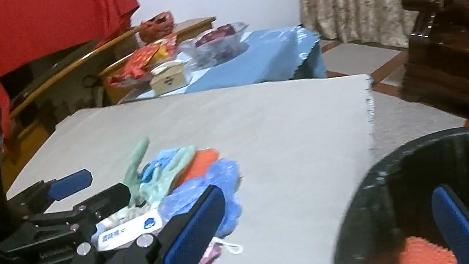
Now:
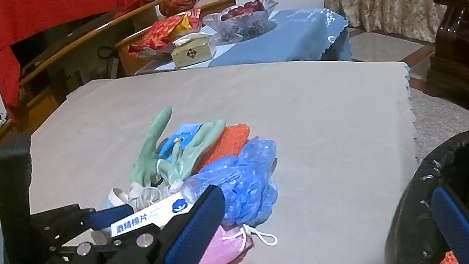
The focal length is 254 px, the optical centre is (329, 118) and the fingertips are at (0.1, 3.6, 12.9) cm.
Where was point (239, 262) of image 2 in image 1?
out of view
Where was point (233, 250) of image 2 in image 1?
[205, 257]
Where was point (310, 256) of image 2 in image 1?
[268, 262]
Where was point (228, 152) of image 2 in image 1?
[198, 174]
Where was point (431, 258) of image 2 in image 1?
[365, 260]
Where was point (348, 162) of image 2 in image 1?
[304, 176]
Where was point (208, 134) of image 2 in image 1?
[181, 159]
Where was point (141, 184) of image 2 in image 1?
[127, 205]
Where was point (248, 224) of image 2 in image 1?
[215, 236]
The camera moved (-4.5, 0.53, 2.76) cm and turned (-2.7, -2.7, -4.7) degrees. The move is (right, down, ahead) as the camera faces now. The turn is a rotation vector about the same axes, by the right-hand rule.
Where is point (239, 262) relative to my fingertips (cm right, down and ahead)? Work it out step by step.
Same point in image 1: out of view, so can't triangulate
Estimated depth ≈ 19.9 cm
Right of the camera ≈ -8.3 cm
Down from the camera ≈ 13.4 cm
Offset = (right, down, depth) - fingertips = (-8.3, 13.4, 19.9) - (0.1, 3.6, 12.9) = (-8.4, 9.8, 7.0) cm
Between the fingers? no
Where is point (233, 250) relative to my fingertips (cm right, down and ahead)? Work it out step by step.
Same point in image 1: (205, 257)
Lens distortion: too large to triangulate
Estimated depth ≈ 19.3 cm
Right of the camera ≈ -8.5 cm
Down from the camera ≈ 11.8 cm
Offset = (right, down, depth) - fingertips = (-8.5, 11.8, 19.3) - (0.1, 3.6, 12.9) = (-8.6, 8.2, 6.4) cm
Between the fingers? no
